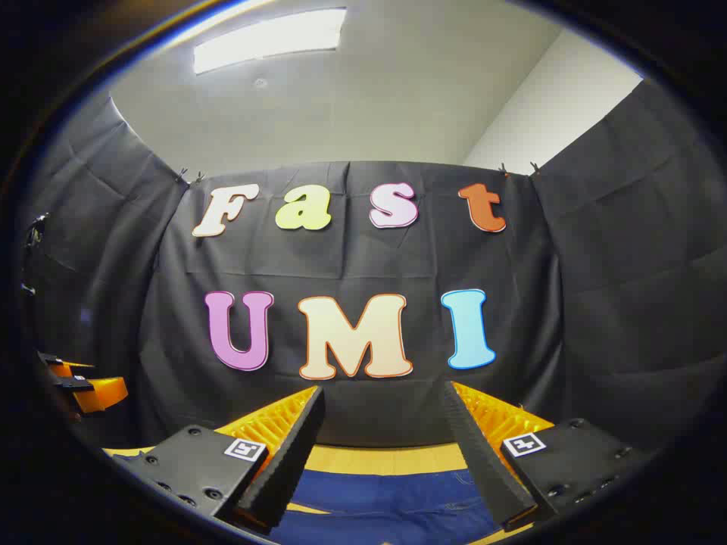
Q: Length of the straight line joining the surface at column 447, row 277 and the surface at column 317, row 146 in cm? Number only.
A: 216.6
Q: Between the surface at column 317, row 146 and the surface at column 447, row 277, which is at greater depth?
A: surface at column 317, row 146
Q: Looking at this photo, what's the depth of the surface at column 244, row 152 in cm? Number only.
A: 216.6
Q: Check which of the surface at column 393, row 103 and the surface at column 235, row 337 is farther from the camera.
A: surface at column 393, row 103
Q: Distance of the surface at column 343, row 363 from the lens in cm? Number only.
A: 70.1
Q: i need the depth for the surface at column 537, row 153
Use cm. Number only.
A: 102.9
